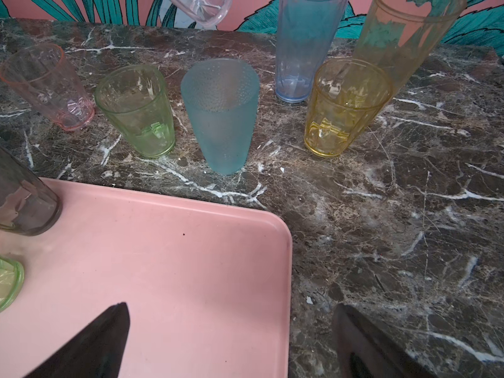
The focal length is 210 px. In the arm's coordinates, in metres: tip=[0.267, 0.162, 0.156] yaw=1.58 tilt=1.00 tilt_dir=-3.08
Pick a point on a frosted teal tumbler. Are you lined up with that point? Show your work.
Frosted teal tumbler: at (220, 114)
Where the gripper would land if it went straight down: (237, 323)
Gap right in the image ≈ -0.008 m
Gap up in the image ≈ 0.160 m
Image right, in the arm's axes = (cos(yaw), sin(yaw)) = (cos(1.58), sin(1.58)) = (-0.009, 1.000)
Image up, in the arm's axes = (-sin(yaw), cos(yaw)) = (-1.000, -0.009)
Move = gap right × image right + gap up × image up = -0.008 × (-0.009, 1.000) + 0.160 × (-1.000, -0.009) = (-0.160, -0.009) m
New position = tip + move = (0.267, 0.162) + (-0.160, -0.009) = (0.107, 0.153) m
Distance to move = √((-0.160)² + (-0.009)²) = 0.160 m
Lined up (within 0.02 m)? 0.160 ≥ 0.02, so no
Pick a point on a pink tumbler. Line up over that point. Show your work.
Pink tumbler: at (46, 85)
Where the gripper would land if it went straight down: (237, 323)
Gap right in the image ≈ -0.248 m
Gap up in the image ≈ 0.264 m
Image right, in the arm's axes = (cos(yaw), sin(yaw)) = (cos(1.58), sin(1.58)) = (-0.009, 1.000)
Image up, in the arm's axes = (-sin(yaw), cos(yaw)) = (-1.000, -0.009)
Move = gap right × image right + gap up × image up = -0.248 × (-0.009, 1.000) + 0.264 × (-1.000, -0.009) = (-0.262, -0.250) m
New position = tip + move = (0.267, 0.162) + (-0.262, -0.250) = (0.005, -0.088) m
Distance to move = √((-0.262)² + (-0.250)²) = 0.362 m
Lined up to begin with (within 0.02 m)? 0.362 ≥ 0.02, so no
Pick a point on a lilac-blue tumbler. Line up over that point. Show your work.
Lilac-blue tumbler: at (306, 49)
Where the gripper would land if it went straight down: (237, 323)
Gap right in the image ≈ 0.104 m
Gap up in the image ≈ 0.298 m
Image right, in the arm's axes = (cos(yaw), sin(yaw)) = (cos(1.58), sin(1.58)) = (-0.009, 1.000)
Image up, in the arm's axes = (-sin(yaw), cos(yaw)) = (-1.000, -0.009)
Move = gap right × image right + gap up × image up = 0.104 × (-0.009, 1.000) + 0.298 × (-1.000, -0.009) = (-0.299, 0.101) m
New position = tip + move = (0.267, 0.162) + (-0.299, 0.101) = (-0.032, 0.263) m
Distance to move = √((-0.299)² + 0.101²) = 0.316 m
Lined up to begin with (within 0.02 m)? 0.316 ≥ 0.02, so no
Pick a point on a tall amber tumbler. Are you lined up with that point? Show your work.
Tall amber tumbler: at (400, 39)
Where the gripper would land if it went straight down: (237, 323)
Gap right in the image ≈ 0.182 m
Gap up in the image ≈ 0.239 m
Image right, in the arm's axes = (cos(yaw), sin(yaw)) = (cos(1.58), sin(1.58)) = (-0.009, 1.000)
Image up, in the arm's axes = (-sin(yaw), cos(yaw)) = (-1.000, -0.009)
Move = gap right × image right + gap up × image up = 0.182 × (-0.009, 1.000) + 0.239 × (-1.000, -0.009) = (-0.241, 0.180) m
New position = tip + move = (0.267, 0.162) + (-0.241, 0.180) = (0.026, 0.342) m
Distance to move = √((-0.241)² + 0.180²) = 0.301 m
Lined up (within 0.02 m)? 0.301 ≥ 0.02, so no
